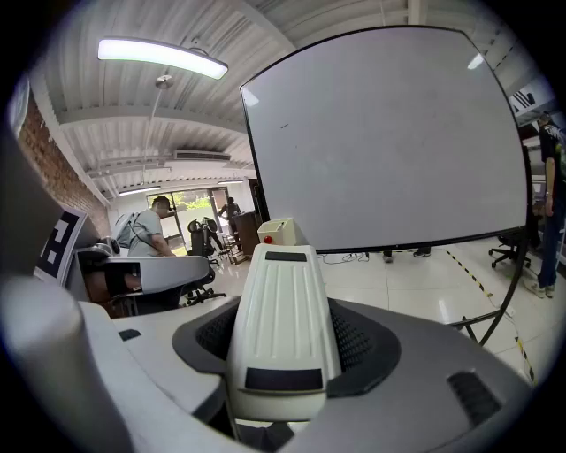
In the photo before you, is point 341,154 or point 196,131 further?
point 196,131

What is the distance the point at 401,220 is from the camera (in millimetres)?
341

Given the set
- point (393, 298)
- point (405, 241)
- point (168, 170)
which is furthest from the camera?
point (168, 170)

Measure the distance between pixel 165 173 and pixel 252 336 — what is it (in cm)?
483.0

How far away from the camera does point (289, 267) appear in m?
0.10

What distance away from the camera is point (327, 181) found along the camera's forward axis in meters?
0.43

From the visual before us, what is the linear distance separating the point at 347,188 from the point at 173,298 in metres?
0.49

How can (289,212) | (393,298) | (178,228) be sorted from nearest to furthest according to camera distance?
(289,212)
(393,298)
(178,228)

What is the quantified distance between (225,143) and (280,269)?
3.88m

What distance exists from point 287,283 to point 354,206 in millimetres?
409

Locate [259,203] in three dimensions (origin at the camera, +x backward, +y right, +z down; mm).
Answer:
(-580, -108, -102)

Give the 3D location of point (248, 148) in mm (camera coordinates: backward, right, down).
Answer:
(-3530, -1052, -2291)

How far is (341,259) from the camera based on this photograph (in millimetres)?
2118

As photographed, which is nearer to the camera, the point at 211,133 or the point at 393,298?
the point at 393,298

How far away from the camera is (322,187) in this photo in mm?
447

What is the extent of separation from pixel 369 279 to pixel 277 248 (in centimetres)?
188.4

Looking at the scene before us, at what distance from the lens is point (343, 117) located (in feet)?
1.14

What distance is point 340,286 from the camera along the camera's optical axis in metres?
1.54

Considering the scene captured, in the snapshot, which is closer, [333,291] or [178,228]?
[333,291]

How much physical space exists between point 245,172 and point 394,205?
491.3 cm

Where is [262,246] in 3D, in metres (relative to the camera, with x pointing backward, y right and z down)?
(-0.106, -0.017, 0.016)

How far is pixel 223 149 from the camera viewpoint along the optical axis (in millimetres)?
3176

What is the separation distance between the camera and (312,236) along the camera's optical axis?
0.51 metres
